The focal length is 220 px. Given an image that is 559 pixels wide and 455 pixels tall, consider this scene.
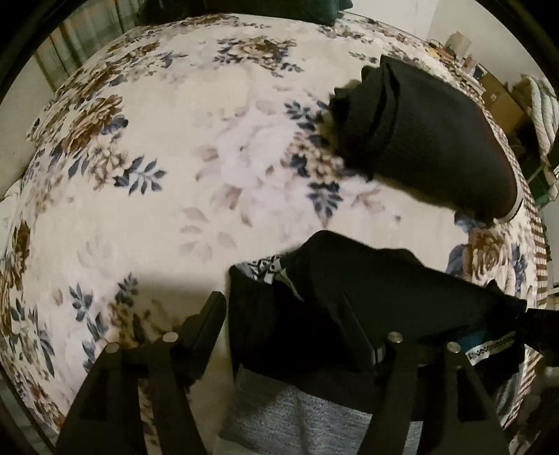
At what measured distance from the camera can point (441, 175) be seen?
18.2 cm

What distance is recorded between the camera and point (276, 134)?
9.02 inches

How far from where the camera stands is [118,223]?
0.187 m

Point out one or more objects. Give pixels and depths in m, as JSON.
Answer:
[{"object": "floral blanket", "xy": [175, 140], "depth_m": 0.222}]

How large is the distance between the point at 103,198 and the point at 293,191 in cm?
23.1

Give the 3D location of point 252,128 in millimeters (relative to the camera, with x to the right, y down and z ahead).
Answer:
(-33, -129, 231)

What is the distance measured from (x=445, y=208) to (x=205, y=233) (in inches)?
11.19

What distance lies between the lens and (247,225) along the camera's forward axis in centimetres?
19.6

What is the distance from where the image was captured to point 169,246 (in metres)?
0.185

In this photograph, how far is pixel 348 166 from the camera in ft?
0.721

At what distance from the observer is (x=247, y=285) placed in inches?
6.60

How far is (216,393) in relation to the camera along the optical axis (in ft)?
0.484

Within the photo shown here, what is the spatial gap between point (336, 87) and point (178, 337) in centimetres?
35.9

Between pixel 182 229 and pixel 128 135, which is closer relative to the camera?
pixel 182 229

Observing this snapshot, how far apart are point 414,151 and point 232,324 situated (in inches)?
9.35

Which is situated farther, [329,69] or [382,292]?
[329,69]

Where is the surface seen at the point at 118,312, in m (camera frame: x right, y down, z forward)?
(-0.164, 0.075, 0.160)

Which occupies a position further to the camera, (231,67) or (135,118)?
(231,67)
